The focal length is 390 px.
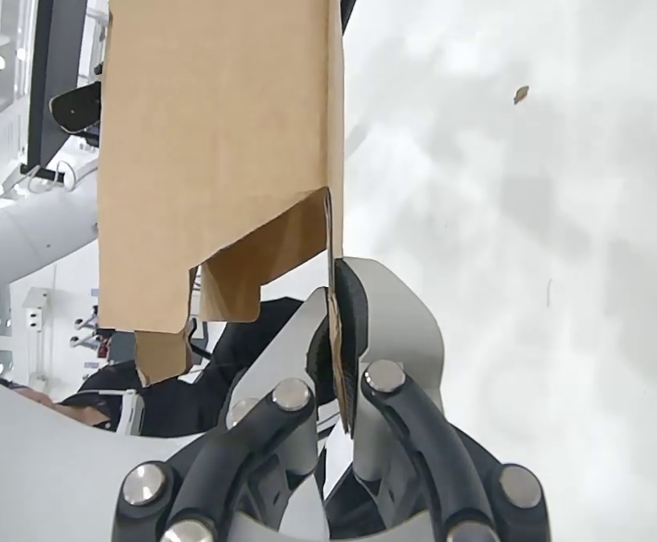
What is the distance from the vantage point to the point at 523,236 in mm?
274

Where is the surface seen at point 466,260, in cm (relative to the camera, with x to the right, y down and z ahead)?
(11.2, -0.4, 32.0)

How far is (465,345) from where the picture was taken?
0.307 metres

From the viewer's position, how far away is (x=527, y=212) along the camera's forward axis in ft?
0.900

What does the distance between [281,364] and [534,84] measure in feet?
0.992

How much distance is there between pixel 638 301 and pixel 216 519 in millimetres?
234

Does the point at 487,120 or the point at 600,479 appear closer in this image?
the point at 600,479

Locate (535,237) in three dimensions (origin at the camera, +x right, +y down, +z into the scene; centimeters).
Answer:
(14.4, -2.0, 26.5)

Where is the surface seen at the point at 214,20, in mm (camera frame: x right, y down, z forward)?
(-33, -70, 109)

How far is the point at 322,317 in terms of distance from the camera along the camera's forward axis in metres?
0.105

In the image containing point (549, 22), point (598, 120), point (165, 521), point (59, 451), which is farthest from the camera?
point (59, 451)

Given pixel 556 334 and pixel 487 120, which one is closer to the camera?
pixel 556 334

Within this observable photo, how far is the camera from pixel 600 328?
0.217m

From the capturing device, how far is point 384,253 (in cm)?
42.4

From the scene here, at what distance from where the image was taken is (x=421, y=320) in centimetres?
9.3

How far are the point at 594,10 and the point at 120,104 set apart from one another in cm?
30.4

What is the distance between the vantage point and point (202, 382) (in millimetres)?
1037

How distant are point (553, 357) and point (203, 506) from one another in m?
0.242

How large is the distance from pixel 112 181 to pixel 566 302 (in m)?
0.252

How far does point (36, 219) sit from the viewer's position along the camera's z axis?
0.471m

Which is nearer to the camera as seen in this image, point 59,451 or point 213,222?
point 213,222

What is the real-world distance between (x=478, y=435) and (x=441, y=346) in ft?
0.770

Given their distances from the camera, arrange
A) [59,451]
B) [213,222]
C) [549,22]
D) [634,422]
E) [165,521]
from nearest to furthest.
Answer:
[165,521], [213,222], [634,422], [549,22], [59,451]
